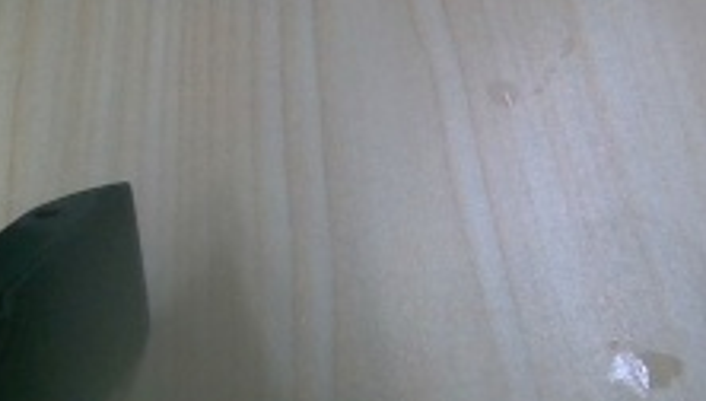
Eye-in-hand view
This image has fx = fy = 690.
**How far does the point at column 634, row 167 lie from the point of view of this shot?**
10.4 cm

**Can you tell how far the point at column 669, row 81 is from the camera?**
11.0 cm

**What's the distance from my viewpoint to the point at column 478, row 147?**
10.8 cm

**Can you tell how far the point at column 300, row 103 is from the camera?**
11.5 cm

